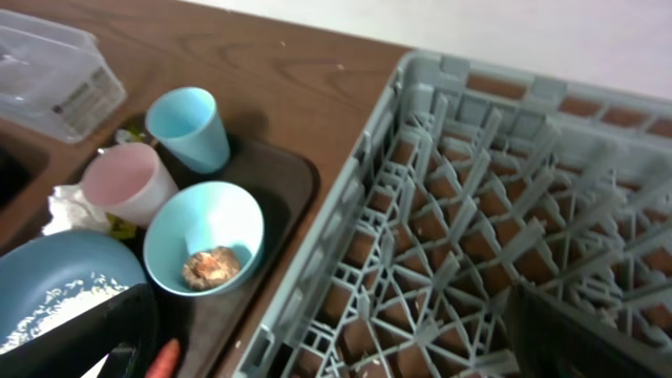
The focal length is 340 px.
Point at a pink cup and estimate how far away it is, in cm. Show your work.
Pixel: (129, 187)
Edges: (99, 155), (159, 209)
Span in the image = √((159 - 99)² + (209 - 155)²) = 81 px
Real span ≈ 8.1 cm
Distance = focal length · real span / span in the image = 340 · 8.1 / 81 = 34.0 cm
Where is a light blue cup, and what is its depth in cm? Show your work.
Pixel: (183, 121)
Edges: (162, 96), (228, 158)
Span in the image = √((228 - 162)² + (158 - 96)²) = 91 px
Real span ≈ 10.2 cm
Distance = focal length · real span / span in the image = 340 · 10.2 / 91 = 38.1 cm
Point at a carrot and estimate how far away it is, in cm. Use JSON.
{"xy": [169, 352], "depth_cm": 31.2}
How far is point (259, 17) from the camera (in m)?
0.604
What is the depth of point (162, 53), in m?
0.574
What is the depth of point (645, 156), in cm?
34.5
